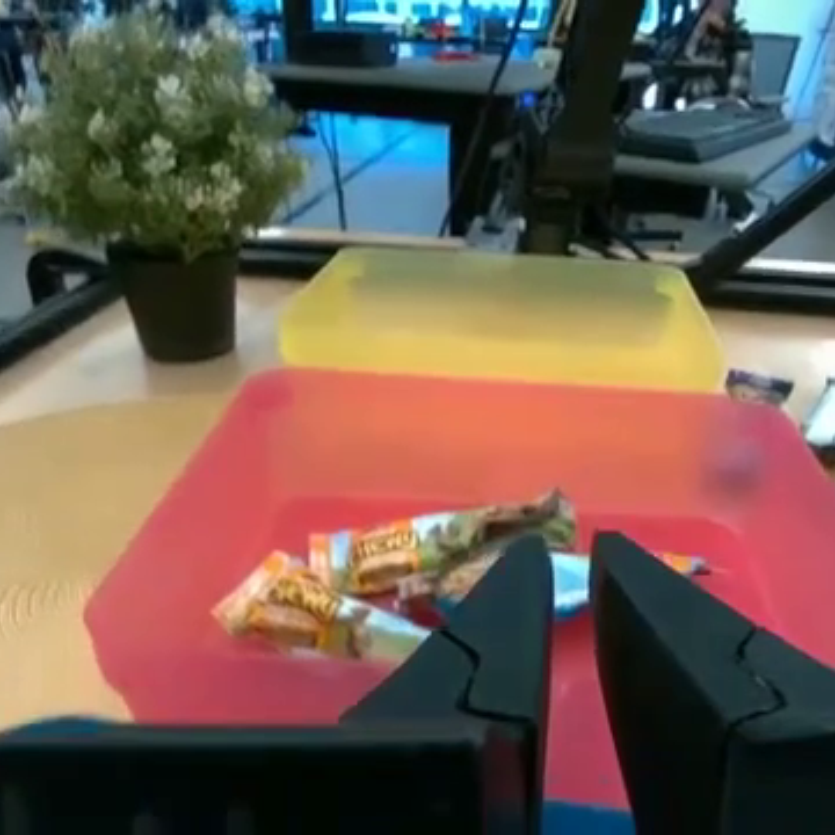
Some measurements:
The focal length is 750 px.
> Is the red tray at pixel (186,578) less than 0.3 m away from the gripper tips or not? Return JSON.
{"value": true}
